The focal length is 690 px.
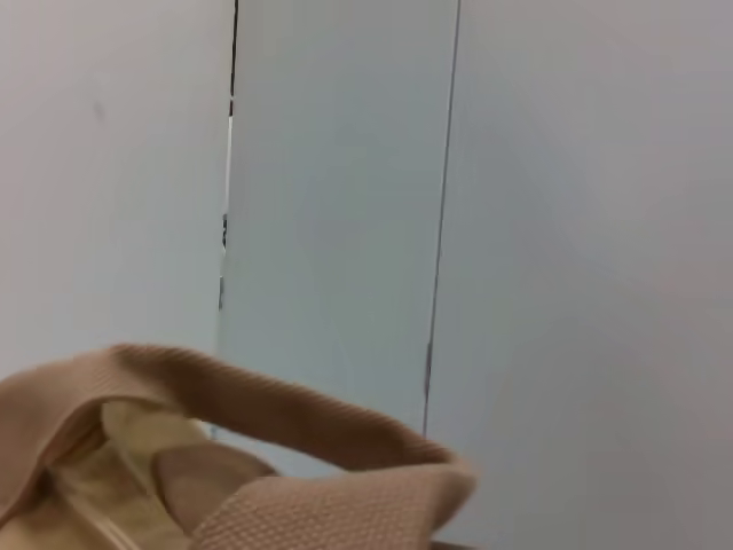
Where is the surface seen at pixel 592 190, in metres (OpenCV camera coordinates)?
(0.168, -0.066, 0.537)

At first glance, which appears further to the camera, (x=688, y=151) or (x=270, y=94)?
(x=270, y=94)

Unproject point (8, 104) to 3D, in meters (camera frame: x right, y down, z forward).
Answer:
(-0.393, -0.185, 0.752)

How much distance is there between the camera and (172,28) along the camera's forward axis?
0.839m

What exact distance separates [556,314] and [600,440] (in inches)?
4.05

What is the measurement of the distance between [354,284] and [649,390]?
1.053 feet

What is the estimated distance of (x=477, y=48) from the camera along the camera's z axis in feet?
1.996

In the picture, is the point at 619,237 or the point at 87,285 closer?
the point at 619,237

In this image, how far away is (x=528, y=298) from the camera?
22.83 inches

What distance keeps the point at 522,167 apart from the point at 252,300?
0.424 meters

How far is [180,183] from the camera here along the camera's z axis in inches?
34.38

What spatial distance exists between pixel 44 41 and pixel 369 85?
0.365m

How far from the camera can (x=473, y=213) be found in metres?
0.616

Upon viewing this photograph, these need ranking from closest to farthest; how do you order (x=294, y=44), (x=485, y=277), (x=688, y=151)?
(x=688, y=151)
(x=485, y=277)
(x=294, y=44)

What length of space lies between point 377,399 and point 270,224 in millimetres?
264

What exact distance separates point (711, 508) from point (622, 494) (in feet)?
0.212

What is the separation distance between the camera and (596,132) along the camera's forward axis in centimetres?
53.3

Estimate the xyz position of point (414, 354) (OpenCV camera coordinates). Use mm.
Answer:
(39, 76, 672)

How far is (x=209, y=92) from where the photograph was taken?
876 millimetres

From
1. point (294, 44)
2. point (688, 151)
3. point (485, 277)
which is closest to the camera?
point (688, 151)

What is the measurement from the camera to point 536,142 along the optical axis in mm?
569

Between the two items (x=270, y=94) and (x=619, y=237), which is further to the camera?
(x=270, y=94)

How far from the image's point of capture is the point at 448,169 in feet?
2.085
